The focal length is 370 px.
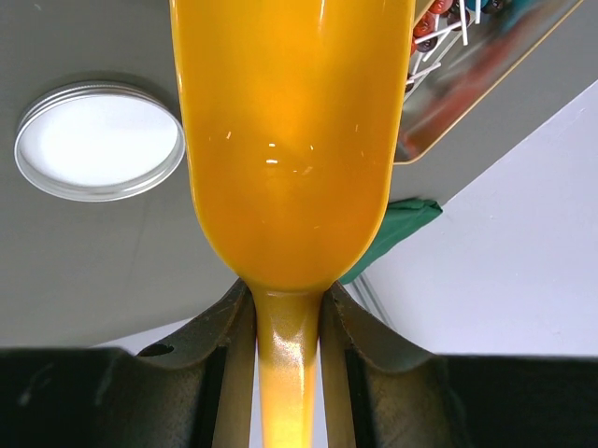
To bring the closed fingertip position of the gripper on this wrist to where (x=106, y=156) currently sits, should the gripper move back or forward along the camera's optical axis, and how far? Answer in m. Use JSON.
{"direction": "forward", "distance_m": 0.066}

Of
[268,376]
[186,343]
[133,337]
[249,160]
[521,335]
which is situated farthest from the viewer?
[521,335]

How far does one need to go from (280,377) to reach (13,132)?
176 millimetres

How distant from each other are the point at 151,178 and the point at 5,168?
0.078 meters

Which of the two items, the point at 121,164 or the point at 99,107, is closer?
the point at 99,107

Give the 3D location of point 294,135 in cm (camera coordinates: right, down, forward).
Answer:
(-0.1, -2.5, 10.0)

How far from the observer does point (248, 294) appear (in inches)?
4.45

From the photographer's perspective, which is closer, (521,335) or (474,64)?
(474,64)

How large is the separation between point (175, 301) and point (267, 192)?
0.417m

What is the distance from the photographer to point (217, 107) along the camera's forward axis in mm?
97

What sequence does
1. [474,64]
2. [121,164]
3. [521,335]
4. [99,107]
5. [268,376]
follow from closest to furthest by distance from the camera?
[268,376] < [99,107] < [121,164] < [474,64] < [521,335]

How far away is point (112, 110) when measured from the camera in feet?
0.624

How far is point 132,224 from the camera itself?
29.0 cm

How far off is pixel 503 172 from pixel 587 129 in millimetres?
117

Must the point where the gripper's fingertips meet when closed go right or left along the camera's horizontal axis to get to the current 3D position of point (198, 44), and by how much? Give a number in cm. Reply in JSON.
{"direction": "left", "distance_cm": 2.1}

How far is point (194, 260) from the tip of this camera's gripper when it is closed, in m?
0.275

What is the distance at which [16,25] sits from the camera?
0.467ft

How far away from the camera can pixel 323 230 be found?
11.1cm

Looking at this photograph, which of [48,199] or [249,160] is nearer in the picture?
[249,160]

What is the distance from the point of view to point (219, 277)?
474mm

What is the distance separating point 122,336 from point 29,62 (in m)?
0.444

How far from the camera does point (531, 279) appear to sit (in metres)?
0.557

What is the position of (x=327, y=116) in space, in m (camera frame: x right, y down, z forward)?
(0.008, -0.030, 0.099)

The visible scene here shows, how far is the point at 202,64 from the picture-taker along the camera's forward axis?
93 millimetres

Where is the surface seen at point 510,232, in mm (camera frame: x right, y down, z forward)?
(333, 9, 571)

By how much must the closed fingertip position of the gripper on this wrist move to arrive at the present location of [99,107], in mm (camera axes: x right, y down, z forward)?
(-98, -81, 36)

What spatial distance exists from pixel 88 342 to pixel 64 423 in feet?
1.731
